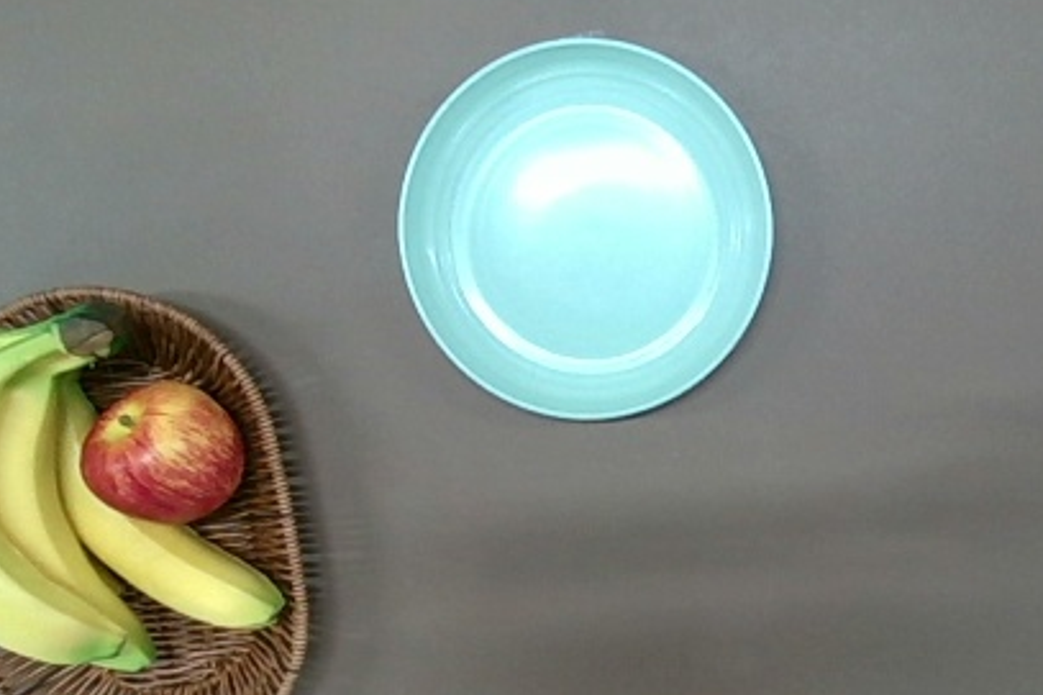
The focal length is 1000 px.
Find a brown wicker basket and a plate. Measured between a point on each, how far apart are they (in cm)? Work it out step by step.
Brown wicker basket: pixel (216, 686), depth ≈ 58.6 cm
Plate: pixel (585, 203), depth ≈ 53.8 cm
Offset in the image plane ≈ 35.3 cm
Depth offset = 58.6 - 53.8 = 4.8 cm
Total distance = sqrt(offset in the image plane^2 + depth offset^2) = sqrt(35.3^2 + 4.8^2) = 35.6 cm
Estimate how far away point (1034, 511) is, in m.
0.555
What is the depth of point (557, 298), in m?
0.545
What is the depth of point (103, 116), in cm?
55.1
